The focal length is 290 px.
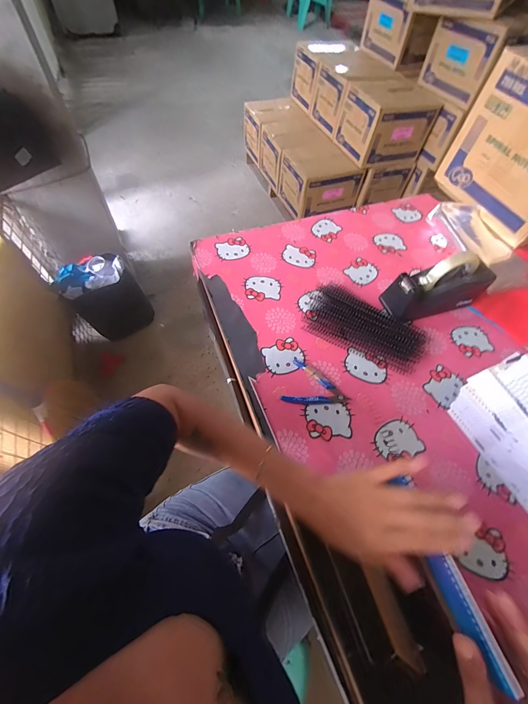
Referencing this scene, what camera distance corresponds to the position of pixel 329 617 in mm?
403

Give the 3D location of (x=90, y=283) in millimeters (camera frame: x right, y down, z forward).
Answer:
(-797, -317, 1355)

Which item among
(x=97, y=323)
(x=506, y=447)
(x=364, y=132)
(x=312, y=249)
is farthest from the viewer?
(x=364, y=132)

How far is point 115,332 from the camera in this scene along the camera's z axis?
5.278 ft

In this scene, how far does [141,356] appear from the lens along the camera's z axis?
152.6 centimetres

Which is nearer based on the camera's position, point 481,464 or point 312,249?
point 481,464

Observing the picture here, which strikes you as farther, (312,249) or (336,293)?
(312,249)

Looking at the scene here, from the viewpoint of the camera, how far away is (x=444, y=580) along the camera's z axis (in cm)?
29.8

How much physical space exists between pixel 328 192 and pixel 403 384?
67.71 inches

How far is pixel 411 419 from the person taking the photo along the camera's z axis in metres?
0.530

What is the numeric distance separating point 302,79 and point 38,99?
2023 mm

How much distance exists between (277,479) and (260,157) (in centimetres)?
258.5

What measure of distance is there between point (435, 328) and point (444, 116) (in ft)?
6.191

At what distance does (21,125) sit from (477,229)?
4.649 ft

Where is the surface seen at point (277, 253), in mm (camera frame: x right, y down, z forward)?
(32, -242, 725)

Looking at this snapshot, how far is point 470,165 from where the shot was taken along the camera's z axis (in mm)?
830

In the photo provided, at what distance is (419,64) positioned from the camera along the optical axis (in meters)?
1.944

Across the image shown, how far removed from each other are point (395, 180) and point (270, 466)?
7.627 ft

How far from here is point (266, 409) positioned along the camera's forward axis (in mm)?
522

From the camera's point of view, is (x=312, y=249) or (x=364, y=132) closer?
(x=312, y=249)

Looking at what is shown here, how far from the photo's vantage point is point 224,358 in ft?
1.949

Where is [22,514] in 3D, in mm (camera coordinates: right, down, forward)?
(-133, 90, 162)

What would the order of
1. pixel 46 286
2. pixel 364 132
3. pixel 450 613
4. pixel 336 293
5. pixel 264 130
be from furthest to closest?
pixel 264 130
pixel 364 132
pixel 46 286
pixel 336 293
pixel 450 613
